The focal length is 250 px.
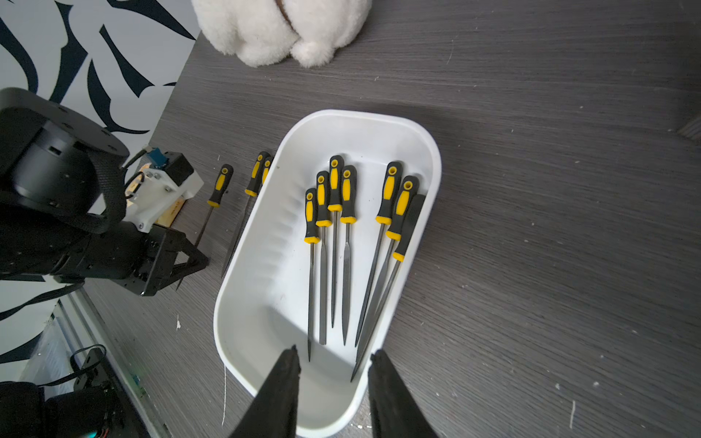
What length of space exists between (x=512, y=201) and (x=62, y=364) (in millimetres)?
777

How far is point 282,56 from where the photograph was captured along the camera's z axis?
14.24 inches

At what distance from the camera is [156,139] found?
52.9cm

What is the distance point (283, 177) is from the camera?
26.5cm

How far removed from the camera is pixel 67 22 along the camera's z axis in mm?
432

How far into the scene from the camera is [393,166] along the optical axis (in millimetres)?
248

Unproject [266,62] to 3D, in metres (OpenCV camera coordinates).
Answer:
(-0.108, -0.226, 0.377)

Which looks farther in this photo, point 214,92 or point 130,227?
point 214,92

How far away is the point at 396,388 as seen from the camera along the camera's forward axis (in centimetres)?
7.0

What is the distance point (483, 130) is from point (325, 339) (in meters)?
0.250

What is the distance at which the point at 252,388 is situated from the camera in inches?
8.16

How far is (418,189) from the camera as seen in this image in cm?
24.0

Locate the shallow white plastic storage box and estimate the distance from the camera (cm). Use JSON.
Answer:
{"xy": [273, 243], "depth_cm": 27.6}

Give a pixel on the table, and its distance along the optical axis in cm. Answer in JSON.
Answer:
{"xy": [550, 234], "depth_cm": 19.7}

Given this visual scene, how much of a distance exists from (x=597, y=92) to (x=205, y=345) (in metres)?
0.489

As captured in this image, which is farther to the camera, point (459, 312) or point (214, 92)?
point (214, 92)

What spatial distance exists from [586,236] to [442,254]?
0.103 meters

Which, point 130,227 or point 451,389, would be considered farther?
point 130,227

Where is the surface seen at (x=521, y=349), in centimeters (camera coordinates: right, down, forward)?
(14.2, 9.2, 18.8)
